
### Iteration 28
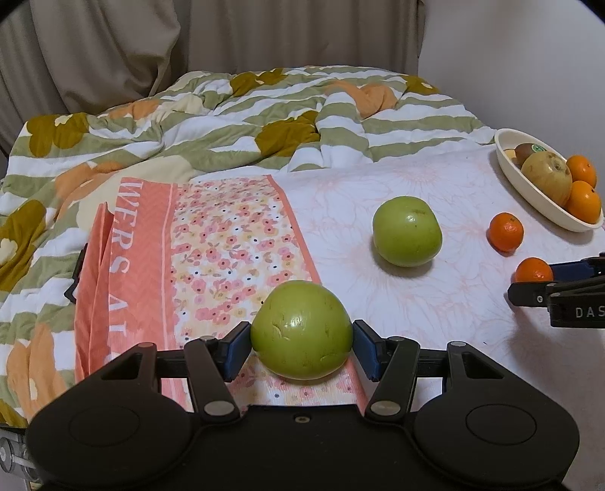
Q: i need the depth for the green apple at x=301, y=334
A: 5.0 inches
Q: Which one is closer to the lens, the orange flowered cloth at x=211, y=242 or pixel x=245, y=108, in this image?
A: the orange flowered cloth at x=211, y=242
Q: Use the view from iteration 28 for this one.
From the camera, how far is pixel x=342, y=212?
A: 9.5 inches

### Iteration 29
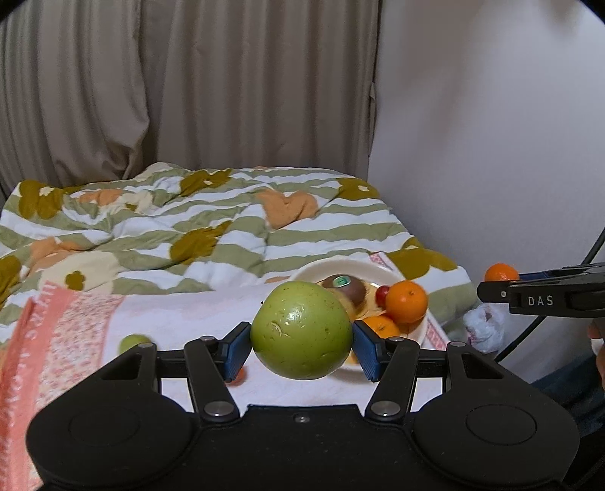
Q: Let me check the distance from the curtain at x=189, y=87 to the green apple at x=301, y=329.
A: 53.7 inches
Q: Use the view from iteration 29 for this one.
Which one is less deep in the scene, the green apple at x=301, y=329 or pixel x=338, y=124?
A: the green apple at x=301, y=329

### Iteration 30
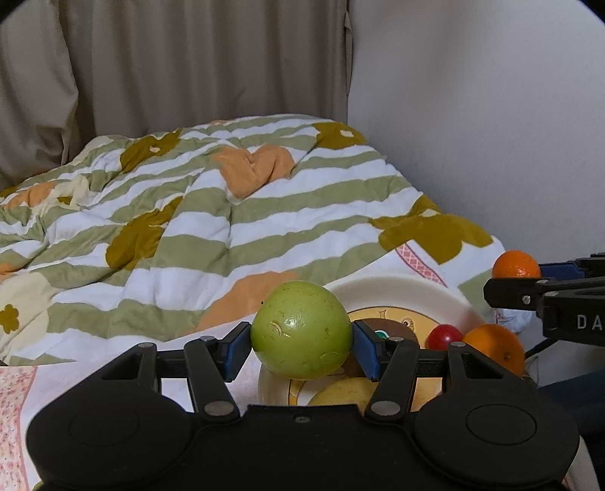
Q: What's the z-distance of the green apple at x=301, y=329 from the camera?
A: 5.0 inches
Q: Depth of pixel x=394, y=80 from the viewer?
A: 31.2 inches
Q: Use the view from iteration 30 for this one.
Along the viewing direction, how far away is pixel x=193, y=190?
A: 22.8 inches

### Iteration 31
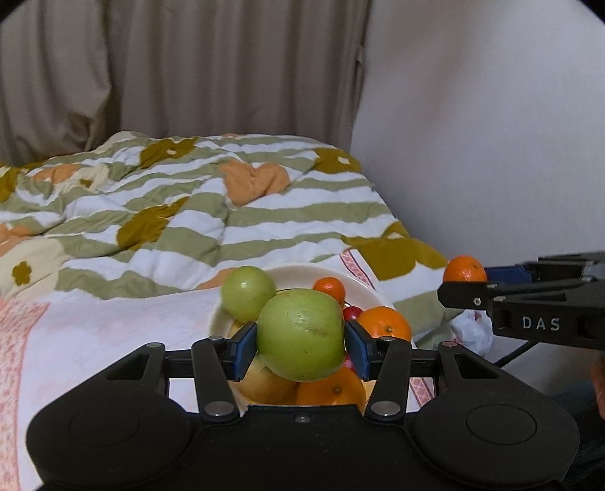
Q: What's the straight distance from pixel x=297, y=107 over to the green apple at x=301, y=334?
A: 53.8 inches
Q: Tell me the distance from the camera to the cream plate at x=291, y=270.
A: 12.8 inches
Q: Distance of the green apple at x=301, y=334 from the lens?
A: 5.0 inches
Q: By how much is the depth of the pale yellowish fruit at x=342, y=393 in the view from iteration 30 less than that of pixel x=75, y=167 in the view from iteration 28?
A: 15.5 inches
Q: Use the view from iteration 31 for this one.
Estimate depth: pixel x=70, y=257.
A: 20.6 inches
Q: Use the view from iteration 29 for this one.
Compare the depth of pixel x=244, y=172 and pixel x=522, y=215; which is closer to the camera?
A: pixel x=522, y=215
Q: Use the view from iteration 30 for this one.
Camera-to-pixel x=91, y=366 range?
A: 8.5 inches
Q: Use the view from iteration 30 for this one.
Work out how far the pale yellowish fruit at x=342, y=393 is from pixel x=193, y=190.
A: 22.0 inches
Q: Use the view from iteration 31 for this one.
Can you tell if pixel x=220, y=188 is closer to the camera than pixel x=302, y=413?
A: nope
